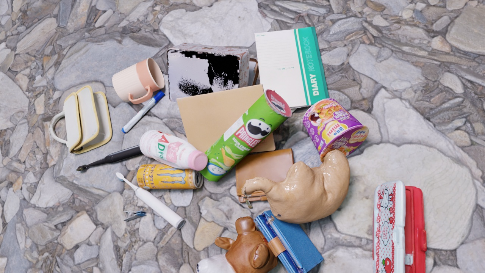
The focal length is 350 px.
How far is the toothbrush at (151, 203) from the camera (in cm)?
82.0
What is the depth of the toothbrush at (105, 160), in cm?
87.9
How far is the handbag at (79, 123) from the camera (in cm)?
92.9
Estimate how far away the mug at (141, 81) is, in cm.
88.8
